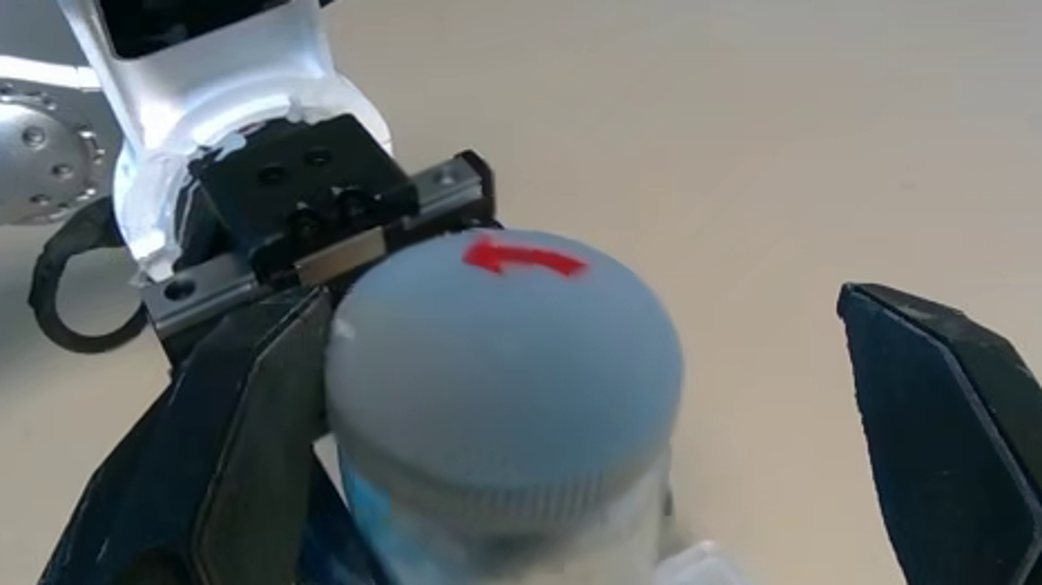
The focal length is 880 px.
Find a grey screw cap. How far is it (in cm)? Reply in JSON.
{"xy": [505, 365], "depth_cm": 12.8}
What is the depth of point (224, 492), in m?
0.09
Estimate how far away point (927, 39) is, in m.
0.70
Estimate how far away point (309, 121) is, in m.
0.19
